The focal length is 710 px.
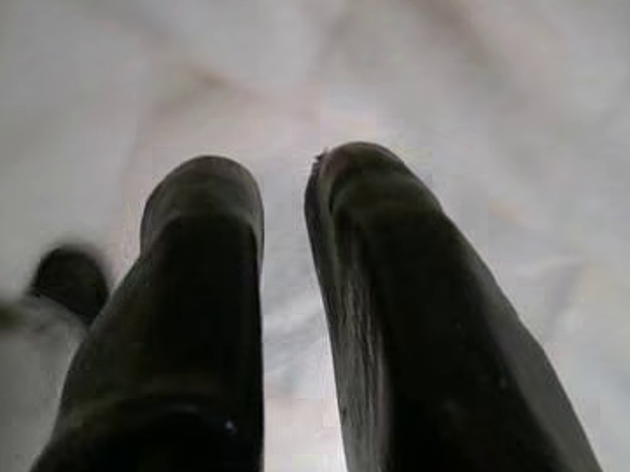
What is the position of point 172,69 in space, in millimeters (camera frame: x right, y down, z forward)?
(-126, -145, 617)

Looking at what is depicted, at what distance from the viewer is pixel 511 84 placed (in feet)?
2.304

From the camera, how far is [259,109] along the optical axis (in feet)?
2.083

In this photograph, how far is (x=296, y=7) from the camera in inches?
25.25

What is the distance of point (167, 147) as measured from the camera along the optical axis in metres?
0.617

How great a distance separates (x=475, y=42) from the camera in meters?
0.686

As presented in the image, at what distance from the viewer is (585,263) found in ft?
2.483

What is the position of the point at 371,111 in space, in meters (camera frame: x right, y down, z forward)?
(0.050, -0.114, 0.658)

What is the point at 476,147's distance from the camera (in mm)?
689

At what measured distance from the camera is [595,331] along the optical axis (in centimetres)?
76.7

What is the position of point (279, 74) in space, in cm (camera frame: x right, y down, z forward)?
(-3.4, -14.4, 63.8)

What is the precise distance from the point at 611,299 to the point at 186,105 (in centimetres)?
48.7

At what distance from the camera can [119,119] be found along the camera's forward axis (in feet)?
1.994
